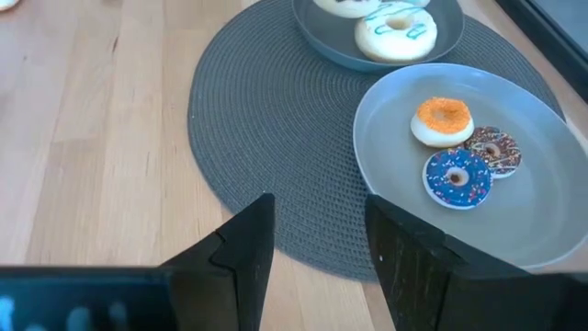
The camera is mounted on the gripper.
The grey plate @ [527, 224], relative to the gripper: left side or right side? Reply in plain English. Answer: To bring the tool in line with the grey plate @ [527, 224], nudge it right.
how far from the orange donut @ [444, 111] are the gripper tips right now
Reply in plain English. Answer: Measured at the fingertips, my distance to the orange donut @ [444, 111] is 7.7 in.
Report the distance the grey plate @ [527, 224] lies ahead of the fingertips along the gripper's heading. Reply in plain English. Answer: Projected onto the approach axis, the distance from the fingertips to the grey plate @ [527, 224] comes to 4.0 in.
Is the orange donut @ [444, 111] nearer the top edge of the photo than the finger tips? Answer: Yes.
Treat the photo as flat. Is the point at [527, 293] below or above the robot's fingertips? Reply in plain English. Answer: The point at [527, 293] appears below the robot's fingertips in the photo.
